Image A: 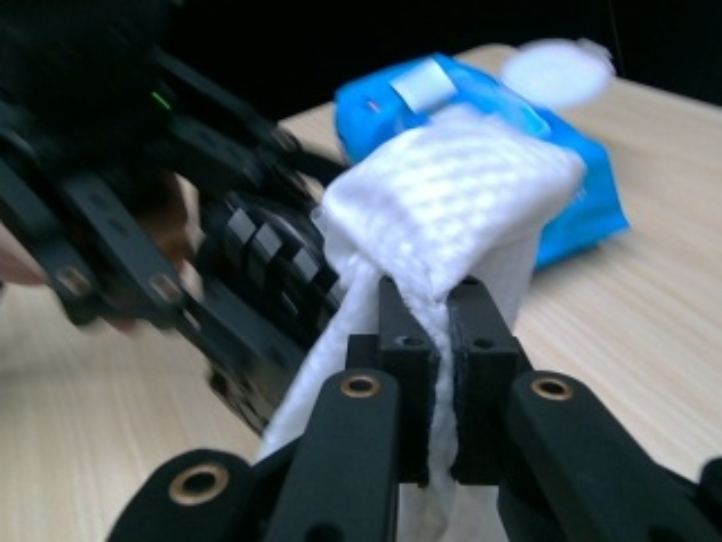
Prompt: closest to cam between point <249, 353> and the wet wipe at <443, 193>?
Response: wet wipe at <443, 193>

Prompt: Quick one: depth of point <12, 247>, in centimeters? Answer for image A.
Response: 17.0

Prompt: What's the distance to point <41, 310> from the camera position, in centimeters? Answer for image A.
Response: 34.7

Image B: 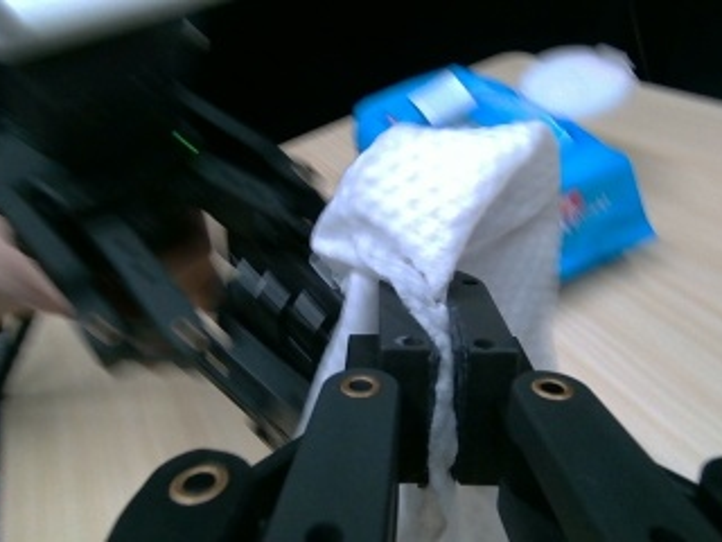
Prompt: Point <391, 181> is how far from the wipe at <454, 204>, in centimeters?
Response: 1.4

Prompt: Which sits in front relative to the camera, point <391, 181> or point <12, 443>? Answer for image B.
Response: point <391, 181>

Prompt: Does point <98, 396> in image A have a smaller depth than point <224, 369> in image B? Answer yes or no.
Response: no

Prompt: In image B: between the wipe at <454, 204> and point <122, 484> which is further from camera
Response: point <122, 484>

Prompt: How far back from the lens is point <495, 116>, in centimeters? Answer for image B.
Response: 34.9

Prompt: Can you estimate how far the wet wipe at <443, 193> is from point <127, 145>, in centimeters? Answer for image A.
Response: 11.0

